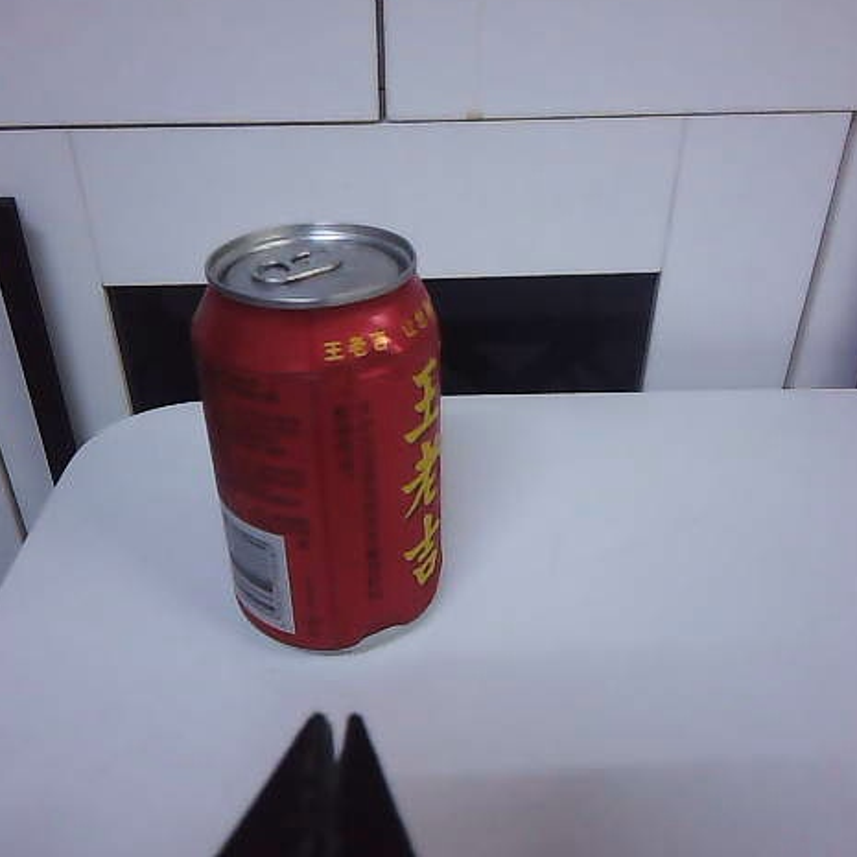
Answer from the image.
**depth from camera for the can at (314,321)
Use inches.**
Approximately 7.6 inches.

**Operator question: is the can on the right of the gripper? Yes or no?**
No.

